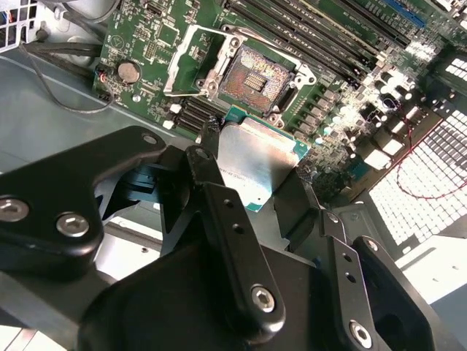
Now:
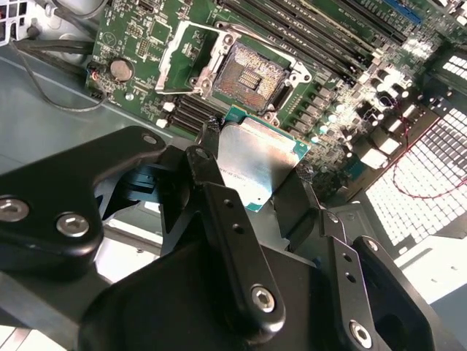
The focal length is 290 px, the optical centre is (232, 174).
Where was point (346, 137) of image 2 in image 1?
[349, 138]
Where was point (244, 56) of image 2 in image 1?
[250, 59]
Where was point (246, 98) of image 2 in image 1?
[252, 100]
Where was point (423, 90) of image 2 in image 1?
[426, 92]
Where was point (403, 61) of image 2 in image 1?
[406, 64]
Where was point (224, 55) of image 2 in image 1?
[230, 57]
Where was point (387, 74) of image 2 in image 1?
[390, 76]
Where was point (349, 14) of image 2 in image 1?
[353, 17]
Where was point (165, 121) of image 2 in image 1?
[171, 123]
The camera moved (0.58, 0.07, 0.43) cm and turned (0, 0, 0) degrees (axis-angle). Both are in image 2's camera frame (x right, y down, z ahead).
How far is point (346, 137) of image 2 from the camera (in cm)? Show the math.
Same point in image 1: (349, 138)
Lens distortion: small
Corrected for the turn = (349, 138) rotated by (0, 0, 0) degrees = (349, 138)
Disparity in x = 349 − 346 = 3 px, too small to triangulate
Estimated depth ≈ 30.9 cm
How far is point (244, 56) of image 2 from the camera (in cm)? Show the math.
Same point in image 1: (250, 59)
Lens distortion: small
Corrected for the turn = (250, 59) rotated by (0, 0, 0) degrees = (250, 59)
Disparity in x = 250 − 244 = 6 px, too small to triangulate
Estimated depth ≈ 26.5 cm
